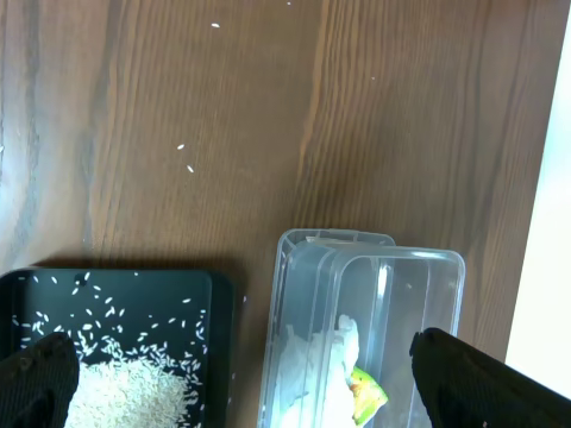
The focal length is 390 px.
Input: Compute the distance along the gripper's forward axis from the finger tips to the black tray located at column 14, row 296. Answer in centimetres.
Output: In the pointing direction, the distance still to close between the jaws and the black tray located at column 14, row 296 is 18.0 centimetres.
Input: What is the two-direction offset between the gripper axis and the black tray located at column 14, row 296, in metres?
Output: In gripper coordinates, pointing the fingers straight at the black tray located at column 14, row 296 calls for a shift of 0.185 metres to the left and 0.125 metres down.
